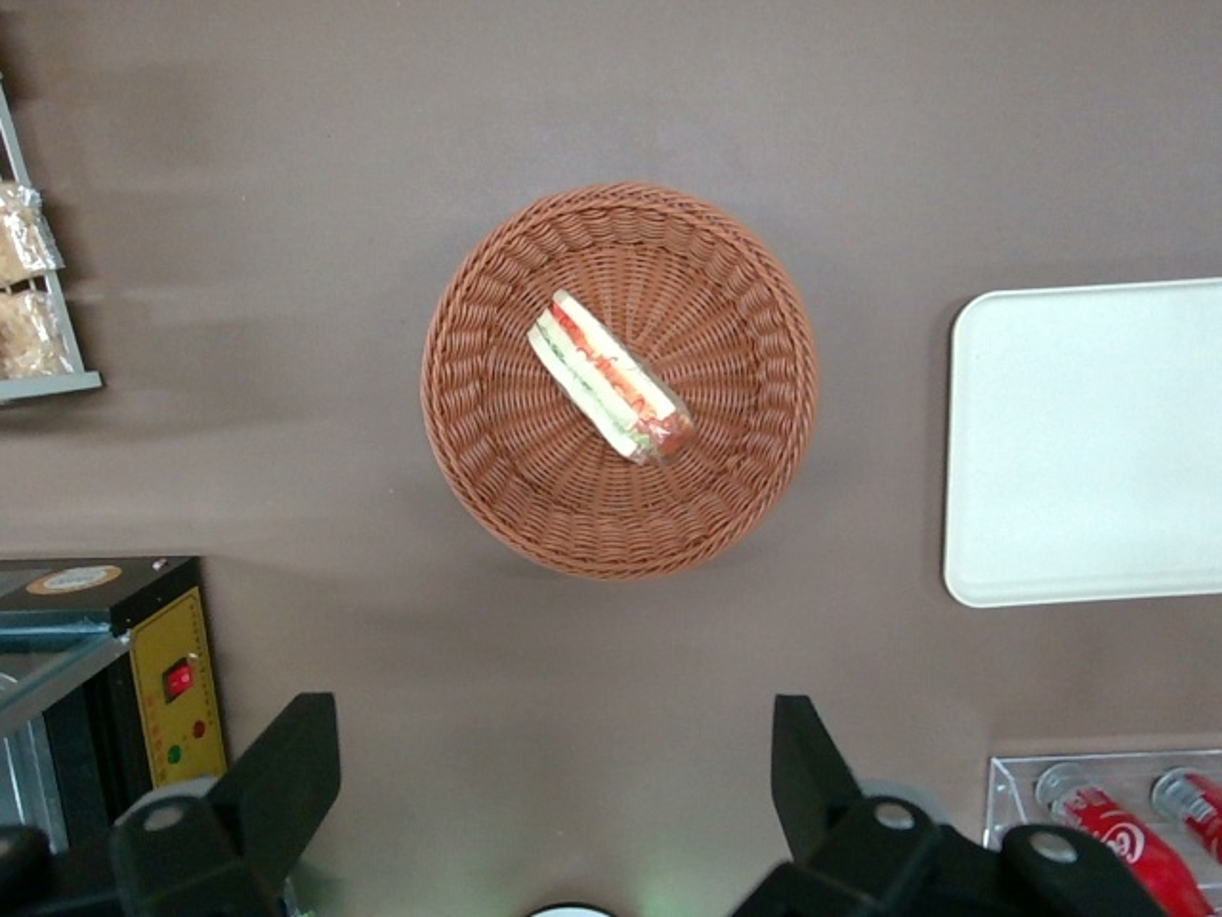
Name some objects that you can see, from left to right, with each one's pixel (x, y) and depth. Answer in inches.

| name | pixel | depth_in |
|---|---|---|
| plastic wrapped bread | [31, 337] | 22.0 |
| gray metal rack | [90, 379] | 23.0 |
| black and yellow machine | [109, 696] | 20.2 |
| plastic wrapped bread | [632, 409] | 19.1 |
| brown wicker basket | [682, 283] | 22.6 |
| red soda bottle | [1072, 797] | 25.9 |
| white tray | [1085, 457] | 24.3 |
| clear plastic tray | [1129, 778] | 26.6 |

